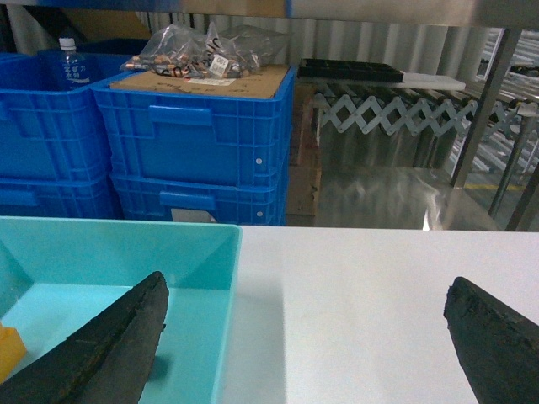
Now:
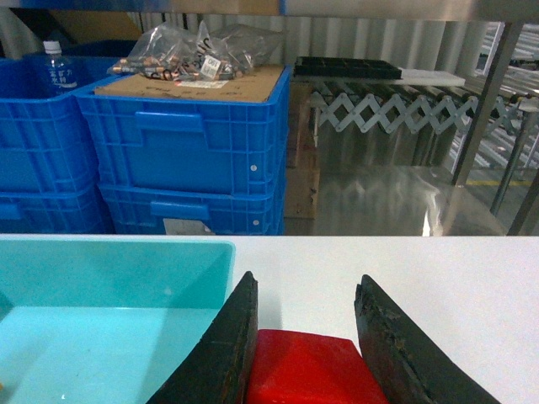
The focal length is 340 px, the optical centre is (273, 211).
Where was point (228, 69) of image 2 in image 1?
[236, 68]
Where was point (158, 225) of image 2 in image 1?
[166, 215]
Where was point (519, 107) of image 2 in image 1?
[517, 112]
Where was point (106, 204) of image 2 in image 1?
[116, 194]
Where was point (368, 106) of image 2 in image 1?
[370, 108]
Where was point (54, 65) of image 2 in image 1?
[68, 61]
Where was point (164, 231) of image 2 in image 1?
[172, 220]
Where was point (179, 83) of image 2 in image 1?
[189, 80]
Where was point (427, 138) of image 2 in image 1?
[428, 141]
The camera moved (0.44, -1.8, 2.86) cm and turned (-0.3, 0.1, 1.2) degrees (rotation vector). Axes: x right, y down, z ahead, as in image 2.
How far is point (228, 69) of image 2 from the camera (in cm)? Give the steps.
In image 1: (236, 68)
Lens distortion: small
Corrected for the turn = (236, 68) rotated by (0.3, -0.1, -1.2) degrees = (232, 67)
Parallax in x = 232 − 228 = 4 px, too small to triangulate
Depth by eye ≈ 72.2 cm
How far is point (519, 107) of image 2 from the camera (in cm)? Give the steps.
In image 1: (517, 112)
Lens distortion: small
Corrected for the turn = (517, 112) rotated by (0.3, -0.1, -1.2) degrees = (514, 105)
Parallax in x = 514 − 519 = -5 px, too small to triangulate
Depth by eye ≈ 143.0 cm
